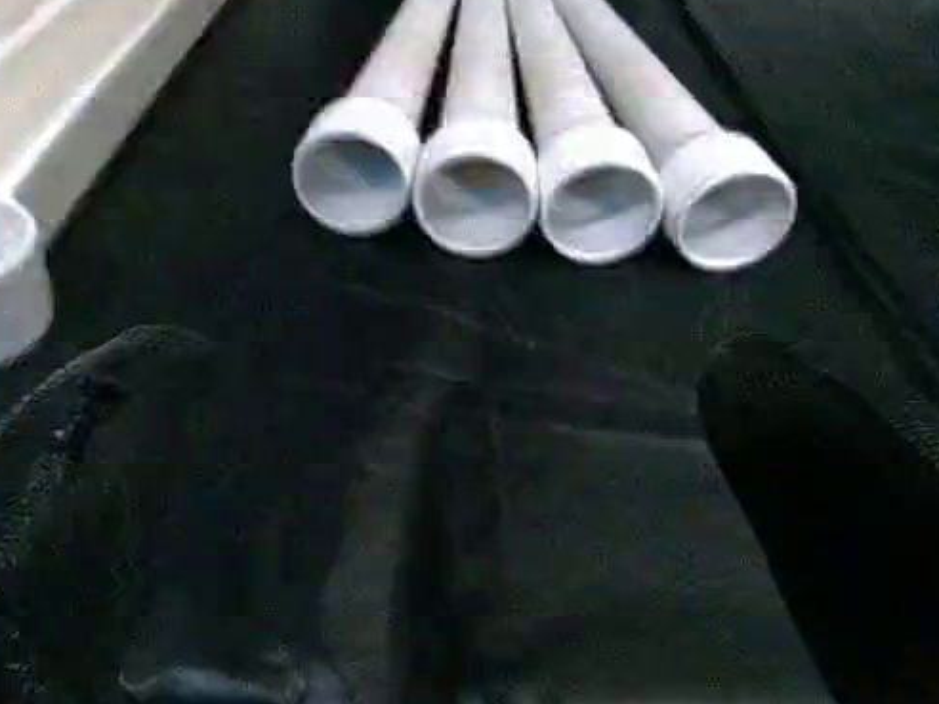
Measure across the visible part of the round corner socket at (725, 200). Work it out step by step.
Physical span ≈ 5.2 cm
Edges: (676, 245), (771, 159)
Span in the image = sqrt((771 - 676)^2 + (245 - 159)^2) = 128 px
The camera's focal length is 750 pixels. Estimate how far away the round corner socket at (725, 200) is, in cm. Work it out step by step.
Distance = focal length * physical span / span in the image = 750 * 5.2 / 128 = 30.5 cm
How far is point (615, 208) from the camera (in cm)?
32.1
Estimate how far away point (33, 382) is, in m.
0.244
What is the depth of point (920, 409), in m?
0.068
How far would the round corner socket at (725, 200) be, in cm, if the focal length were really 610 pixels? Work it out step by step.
Distance = focal length * physical span / span in the image = 610 * 5.2 / 128 = 24.8 cm
